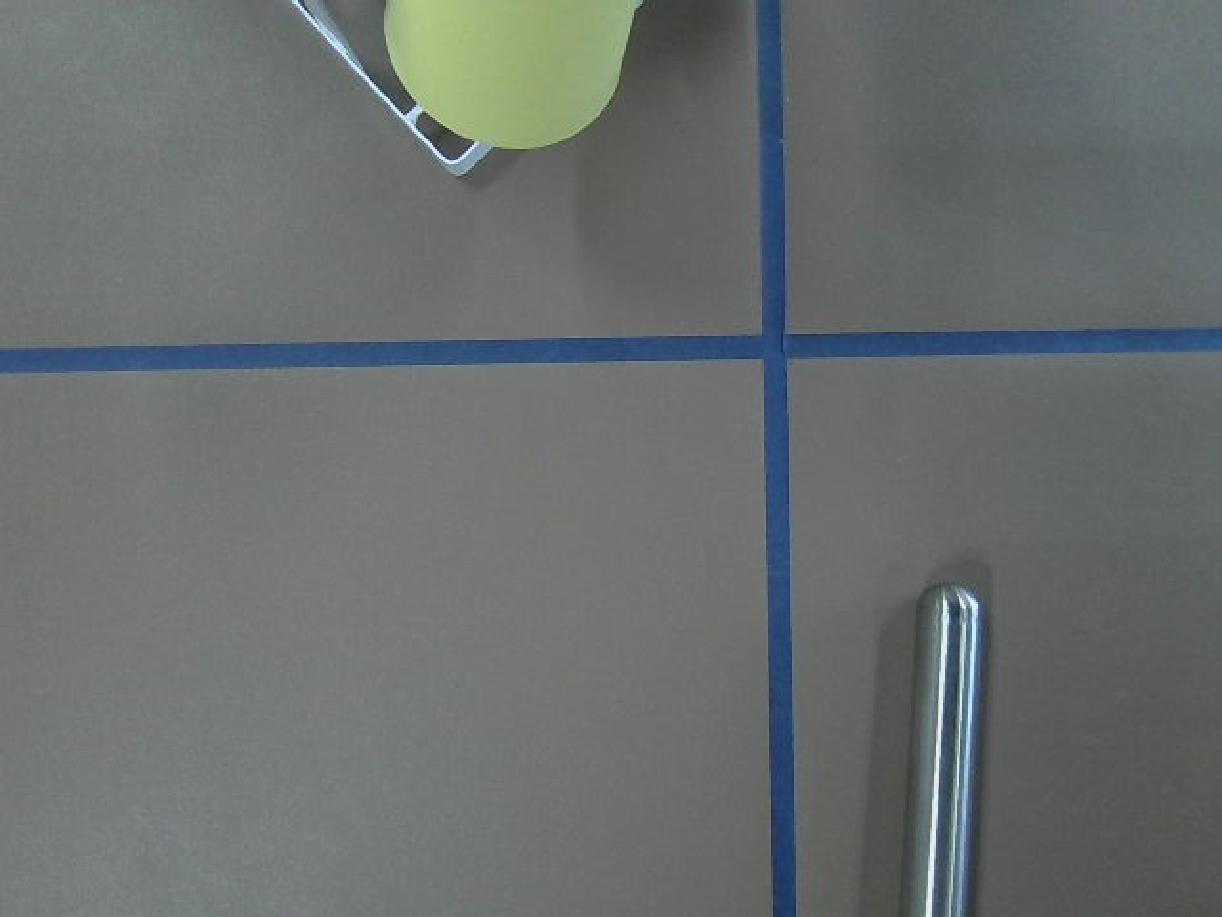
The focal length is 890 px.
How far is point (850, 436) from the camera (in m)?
0.36
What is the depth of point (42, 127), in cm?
35.9
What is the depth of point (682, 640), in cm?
36.3
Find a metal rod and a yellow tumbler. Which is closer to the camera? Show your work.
Metal rod: at (948, 682), depth ≈ 35.1 cm
Yellow tumbler: at (516, 75), depth ≈ 24.7 cm
Compare the depths: 24.7 < 35.1
Closer to the camera: yellow tumbler
